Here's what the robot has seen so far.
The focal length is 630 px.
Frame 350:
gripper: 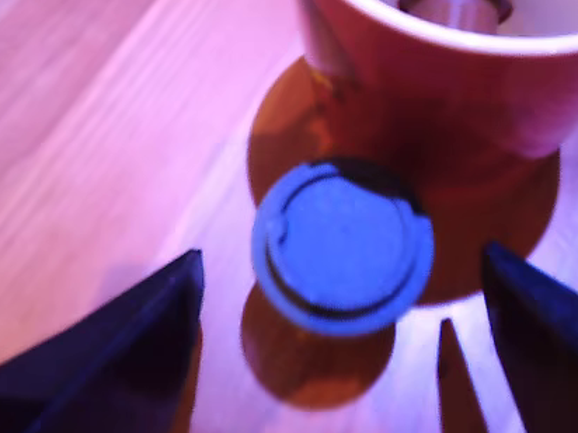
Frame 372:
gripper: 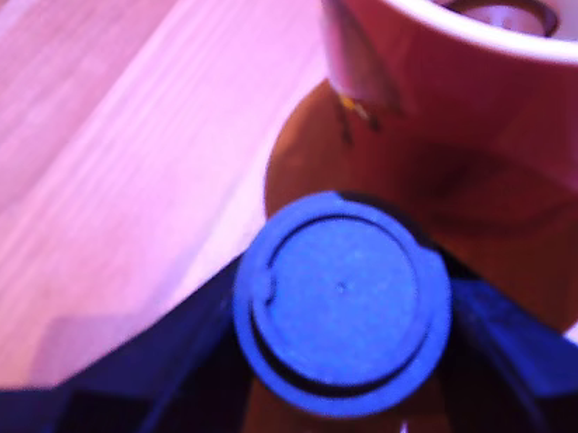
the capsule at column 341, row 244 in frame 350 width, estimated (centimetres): 4
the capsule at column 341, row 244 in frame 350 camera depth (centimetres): 12
